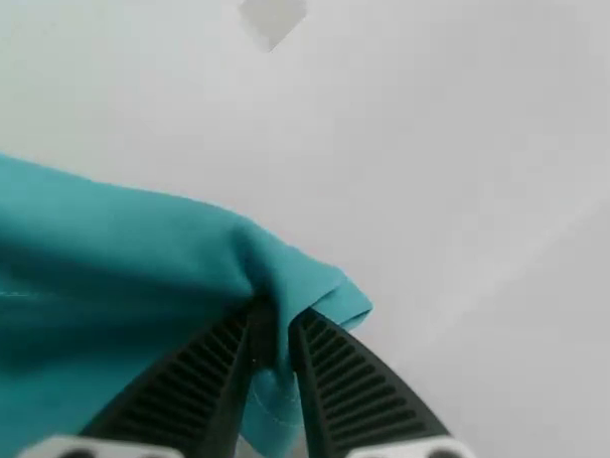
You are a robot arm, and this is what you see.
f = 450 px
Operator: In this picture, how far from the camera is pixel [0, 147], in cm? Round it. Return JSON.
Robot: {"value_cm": 57}
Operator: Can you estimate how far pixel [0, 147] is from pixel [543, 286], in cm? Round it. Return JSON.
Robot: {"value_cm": 73}
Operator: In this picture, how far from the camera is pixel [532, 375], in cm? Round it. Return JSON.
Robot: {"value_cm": 66}
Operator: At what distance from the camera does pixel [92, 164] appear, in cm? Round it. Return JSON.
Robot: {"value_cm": 59}
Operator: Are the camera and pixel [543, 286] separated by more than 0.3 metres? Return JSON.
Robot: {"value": true}
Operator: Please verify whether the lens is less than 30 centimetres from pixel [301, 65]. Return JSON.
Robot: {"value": false}
